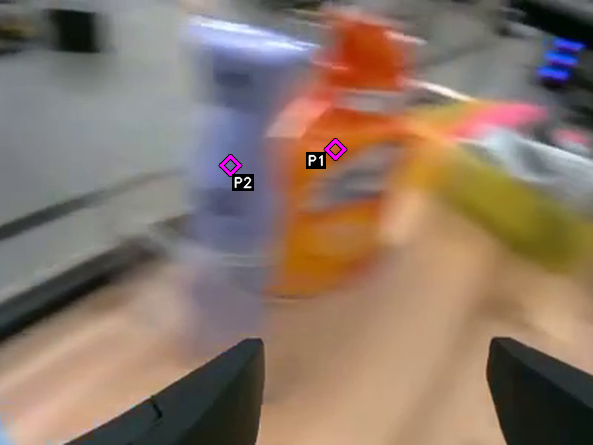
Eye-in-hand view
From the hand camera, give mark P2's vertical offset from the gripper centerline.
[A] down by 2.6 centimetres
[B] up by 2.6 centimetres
B
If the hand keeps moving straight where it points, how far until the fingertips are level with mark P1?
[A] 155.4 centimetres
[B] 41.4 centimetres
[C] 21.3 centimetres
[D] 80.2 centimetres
C
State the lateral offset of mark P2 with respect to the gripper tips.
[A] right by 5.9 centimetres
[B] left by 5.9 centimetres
B
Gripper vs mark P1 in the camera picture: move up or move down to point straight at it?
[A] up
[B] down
A
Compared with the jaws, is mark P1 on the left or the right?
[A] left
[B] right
A
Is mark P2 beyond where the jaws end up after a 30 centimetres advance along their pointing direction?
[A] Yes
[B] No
B
